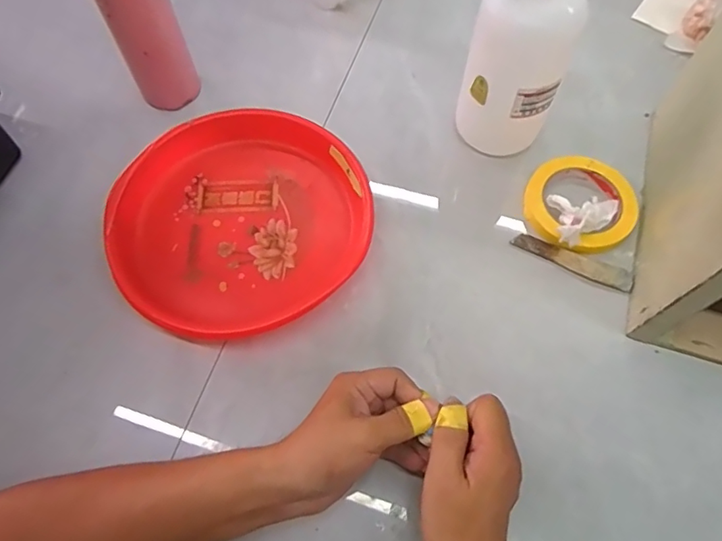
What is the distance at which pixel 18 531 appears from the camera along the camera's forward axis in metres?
0.347

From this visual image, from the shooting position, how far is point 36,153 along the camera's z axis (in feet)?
1.912

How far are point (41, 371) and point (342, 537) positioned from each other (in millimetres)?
307

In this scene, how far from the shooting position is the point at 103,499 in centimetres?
36.3

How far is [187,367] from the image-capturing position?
470 mm

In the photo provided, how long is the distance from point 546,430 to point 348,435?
18.9 cm

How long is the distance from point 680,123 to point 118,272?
1.805 feet

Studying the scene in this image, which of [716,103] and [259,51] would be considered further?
[259,51]

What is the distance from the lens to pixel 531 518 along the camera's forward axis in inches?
16.31

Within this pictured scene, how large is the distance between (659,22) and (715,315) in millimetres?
398

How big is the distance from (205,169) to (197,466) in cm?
31.0

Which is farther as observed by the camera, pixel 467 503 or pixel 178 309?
pixel 178 309

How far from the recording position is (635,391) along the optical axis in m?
0.462

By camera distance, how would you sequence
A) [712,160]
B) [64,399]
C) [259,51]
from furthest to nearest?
[259,51] → [64,399] → [712,160]

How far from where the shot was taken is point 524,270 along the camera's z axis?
51.6 centimetres

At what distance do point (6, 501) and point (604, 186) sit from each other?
1.922ft

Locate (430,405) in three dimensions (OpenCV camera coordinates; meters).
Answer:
(0.053, 0.102, 0.393)

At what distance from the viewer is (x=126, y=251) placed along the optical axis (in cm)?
49.9

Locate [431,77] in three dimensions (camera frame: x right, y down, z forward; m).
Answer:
(0.084, -0.230, 0.619)

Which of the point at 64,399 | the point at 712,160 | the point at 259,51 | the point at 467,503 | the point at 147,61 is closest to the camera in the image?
the point at 467,503

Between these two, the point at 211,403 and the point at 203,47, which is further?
the point at 203,47

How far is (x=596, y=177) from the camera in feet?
1.794

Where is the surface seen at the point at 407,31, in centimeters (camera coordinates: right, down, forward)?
(5.9, -30.4, 65.9)
